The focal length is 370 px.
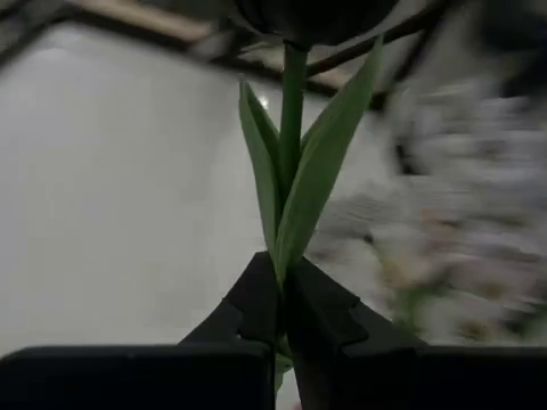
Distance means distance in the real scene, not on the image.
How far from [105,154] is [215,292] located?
0.260 metres

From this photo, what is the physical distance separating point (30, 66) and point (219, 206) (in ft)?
1.342

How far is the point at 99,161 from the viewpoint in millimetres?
503

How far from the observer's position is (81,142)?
0.514 meters

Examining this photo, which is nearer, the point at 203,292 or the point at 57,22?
the point at 203,292

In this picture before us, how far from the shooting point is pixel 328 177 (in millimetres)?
96

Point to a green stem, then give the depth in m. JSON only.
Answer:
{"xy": [288, 125], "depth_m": 0.094}

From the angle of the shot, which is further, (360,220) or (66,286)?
(360,220)

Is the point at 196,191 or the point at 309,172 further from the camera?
the point at 196,191

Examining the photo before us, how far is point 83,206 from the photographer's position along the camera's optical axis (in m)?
0.447

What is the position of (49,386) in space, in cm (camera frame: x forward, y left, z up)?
(3.4, 2.2, -1.8)

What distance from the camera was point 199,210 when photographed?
504 mm

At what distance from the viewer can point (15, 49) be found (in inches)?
23.67

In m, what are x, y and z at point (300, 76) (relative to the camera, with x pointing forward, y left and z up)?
(0.089, -0.006, 0.031)

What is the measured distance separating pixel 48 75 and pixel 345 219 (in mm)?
540

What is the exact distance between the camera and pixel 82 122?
21.33 inches

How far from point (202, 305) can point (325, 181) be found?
1.157 feet

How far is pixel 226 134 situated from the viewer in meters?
0.632
